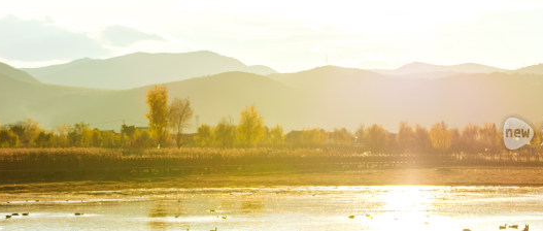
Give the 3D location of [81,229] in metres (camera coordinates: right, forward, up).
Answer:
(-11.37, 49.96, -6.85)

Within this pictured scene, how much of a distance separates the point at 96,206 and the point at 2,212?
7453mm

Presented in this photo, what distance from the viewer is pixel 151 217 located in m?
57.1

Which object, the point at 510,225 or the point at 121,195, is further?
the point at 121,195

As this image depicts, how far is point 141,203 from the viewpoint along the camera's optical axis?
68.9 m

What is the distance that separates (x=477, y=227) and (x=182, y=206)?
2568cm

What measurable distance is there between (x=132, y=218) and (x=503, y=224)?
24.7 meters

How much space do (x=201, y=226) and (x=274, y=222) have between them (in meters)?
4.98

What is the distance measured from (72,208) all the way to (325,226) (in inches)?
939

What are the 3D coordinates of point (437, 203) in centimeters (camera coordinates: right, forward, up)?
(1383, 6773, -735)

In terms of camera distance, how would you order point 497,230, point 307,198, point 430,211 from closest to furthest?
point 497,230, point 430,211, point 307,198

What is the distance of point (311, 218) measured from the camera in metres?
55.2

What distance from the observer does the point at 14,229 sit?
165 ft

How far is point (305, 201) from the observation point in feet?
230

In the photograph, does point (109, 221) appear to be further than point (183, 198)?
No

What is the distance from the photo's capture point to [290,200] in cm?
7132

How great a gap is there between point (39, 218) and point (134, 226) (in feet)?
31.4

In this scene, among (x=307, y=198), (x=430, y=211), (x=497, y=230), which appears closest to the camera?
(x=497, y=230)

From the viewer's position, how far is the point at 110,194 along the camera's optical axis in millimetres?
80336

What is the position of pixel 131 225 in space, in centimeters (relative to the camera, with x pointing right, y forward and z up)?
(-875, 5181, -687)

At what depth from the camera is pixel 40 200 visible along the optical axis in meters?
73.4

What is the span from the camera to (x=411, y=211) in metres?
60.2

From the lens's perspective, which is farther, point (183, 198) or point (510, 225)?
point (183, 198)
